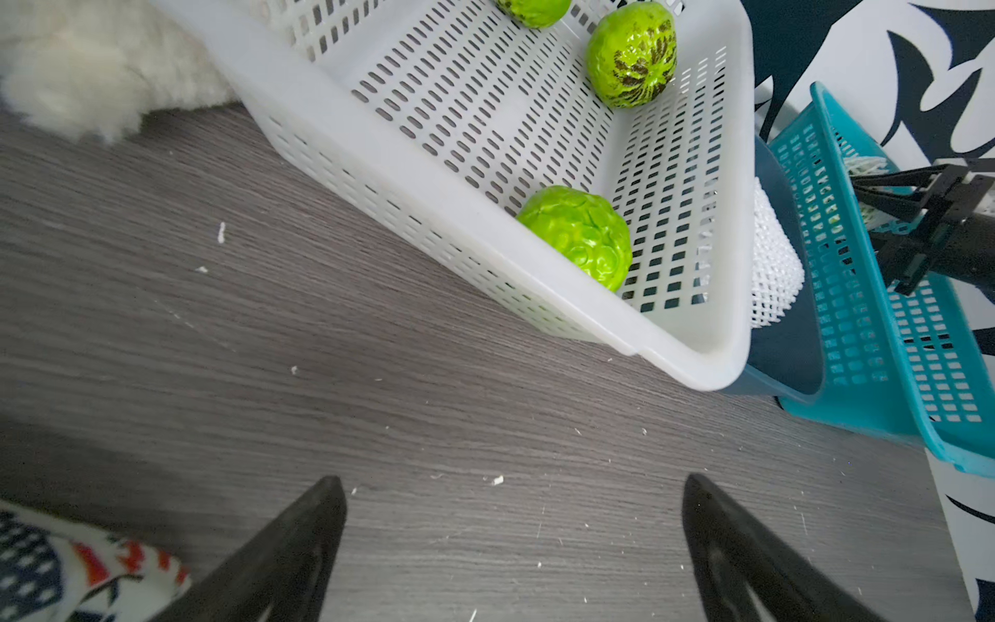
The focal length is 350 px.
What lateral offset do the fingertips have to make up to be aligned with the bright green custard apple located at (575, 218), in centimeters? Estimate: 3.6 cm to the right.
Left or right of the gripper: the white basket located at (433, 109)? Left.
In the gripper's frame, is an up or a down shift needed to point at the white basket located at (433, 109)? You'd move up.
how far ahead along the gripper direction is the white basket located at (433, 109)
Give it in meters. Roughly 0.202 m.
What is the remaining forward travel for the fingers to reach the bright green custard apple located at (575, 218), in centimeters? About 11.3 cm along the axis.
